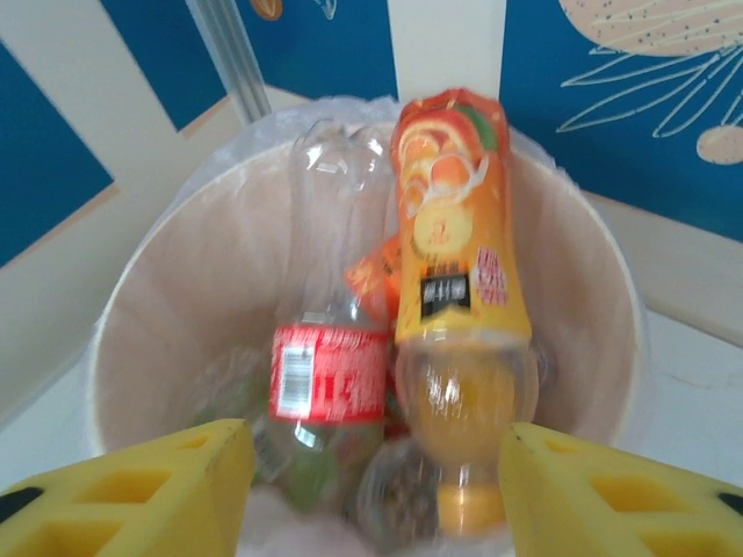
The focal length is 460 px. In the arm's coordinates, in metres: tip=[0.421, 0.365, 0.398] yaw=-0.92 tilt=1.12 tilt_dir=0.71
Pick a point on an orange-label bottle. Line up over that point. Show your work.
Orange-label bottle: at (454, 289)
Going straight down, the gripper lands at: (413, 534)
Offset right in the image ≈ 0.026 m
Offset up in the image ≈ 0.086 m
Image right, in the arm's axes = (cos(yaw), sin(yaw)) = (cos(-0.92), sin(-0.92)) = (0.606, -0.796)
Image up, in the arm's axes = (-sin(yaw), cos(yaw)) = (0.796, 0.606)
Move = offset right × image right + offset up × image up = 0.026 × (0.606, -0.796) + 0.086 × (0.796, 0.606) = (0.084, 0.031) m
New position = tip + move = (0.421, 0.365) + (0.084, 0.031) = (0.505, 0.396) m
Length of the move = √(0.084² + 0.031²) = 0.090 m
Lined up before moving (within 0.02 m)? 0.090 ≥ 0.02, so no
